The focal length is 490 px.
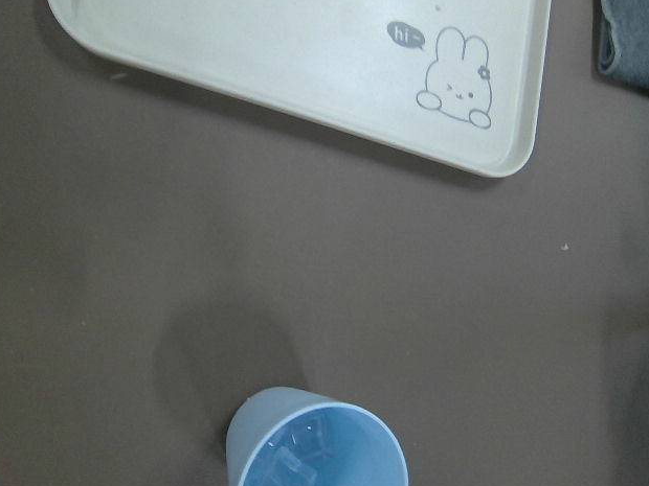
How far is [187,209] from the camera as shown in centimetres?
26.7

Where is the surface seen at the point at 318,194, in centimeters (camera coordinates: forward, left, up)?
(29.4, 0.3, 2.9)

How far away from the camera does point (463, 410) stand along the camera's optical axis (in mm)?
319

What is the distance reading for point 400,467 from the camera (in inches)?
8.38

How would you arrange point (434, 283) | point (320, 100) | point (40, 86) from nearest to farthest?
point (40, 86) → point (320, 100) → point (434, 283)

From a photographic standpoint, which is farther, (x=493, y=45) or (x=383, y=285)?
(x=493, y=45)

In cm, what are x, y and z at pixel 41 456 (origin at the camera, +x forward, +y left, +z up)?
(23.6, 13.8, -10.4)

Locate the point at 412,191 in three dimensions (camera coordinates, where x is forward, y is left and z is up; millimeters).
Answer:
(317, -57, 33)

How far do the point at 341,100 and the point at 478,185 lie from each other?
0.367 ft

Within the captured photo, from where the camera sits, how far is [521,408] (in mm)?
335

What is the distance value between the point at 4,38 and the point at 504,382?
0.36 metres

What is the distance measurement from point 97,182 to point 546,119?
0.31 metres

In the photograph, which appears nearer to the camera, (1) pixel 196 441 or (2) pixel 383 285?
(1) pixel 196 441

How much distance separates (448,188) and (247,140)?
137 millimetres

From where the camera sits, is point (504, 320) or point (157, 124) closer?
point (157, 124)

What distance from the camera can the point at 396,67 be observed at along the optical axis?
12.45 inches

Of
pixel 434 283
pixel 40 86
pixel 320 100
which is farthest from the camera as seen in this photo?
pixel 434 283

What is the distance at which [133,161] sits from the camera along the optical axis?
0.851ft

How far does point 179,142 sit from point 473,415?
0.25m

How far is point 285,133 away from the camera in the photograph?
289 millimetres

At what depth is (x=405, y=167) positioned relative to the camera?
0.32 metres

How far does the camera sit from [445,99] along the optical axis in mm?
328

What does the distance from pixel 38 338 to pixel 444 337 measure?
0.23 m
